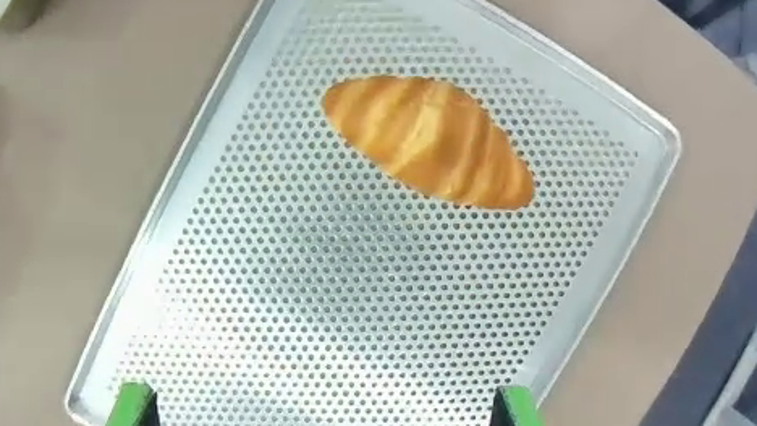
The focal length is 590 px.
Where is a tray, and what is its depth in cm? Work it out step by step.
Pixel: (293, 366)
Opposite edges: (176, 155), (563, 365)
Apparent size = √((563 − 176)² + (365 − 155)²) = 440 px
Actual size ≈ 30.8 cm
Depth = focal length × actual size / apparent size = 590 × 30.8 / 440 = 41.3 cm
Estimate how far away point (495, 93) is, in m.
0.38
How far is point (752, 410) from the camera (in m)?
1.29
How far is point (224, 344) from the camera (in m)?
0.41
